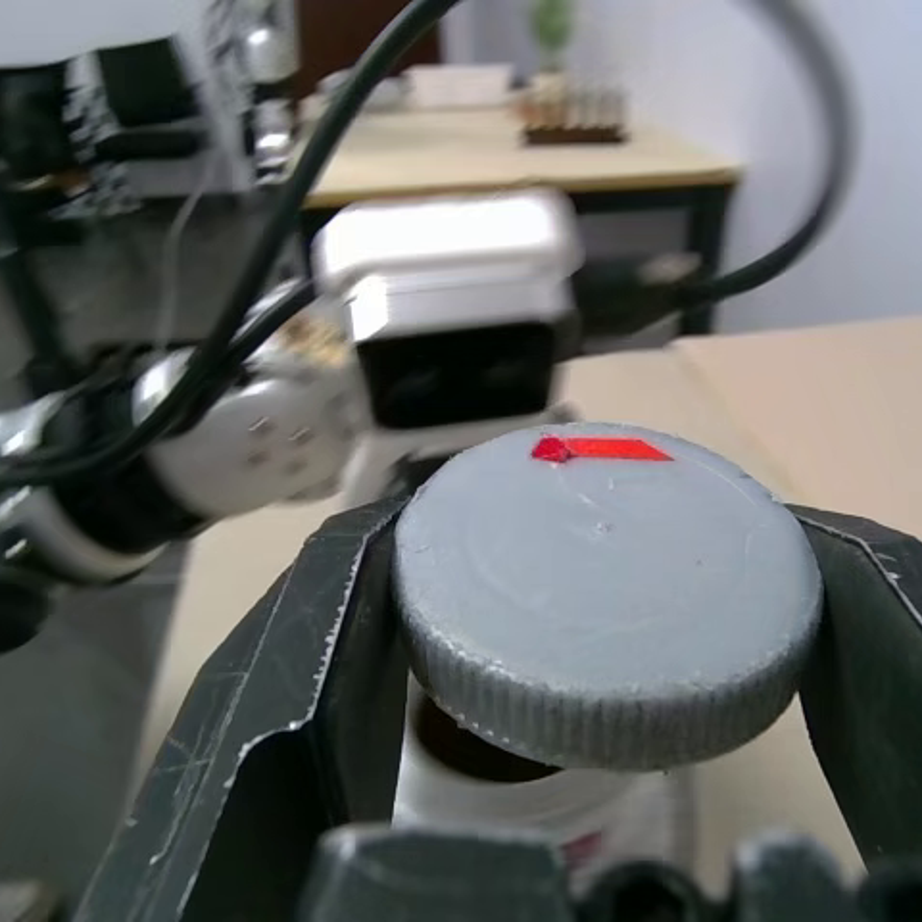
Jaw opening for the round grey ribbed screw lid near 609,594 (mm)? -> 44 mm.
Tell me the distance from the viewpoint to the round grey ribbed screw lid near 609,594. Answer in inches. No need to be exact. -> 3 in.
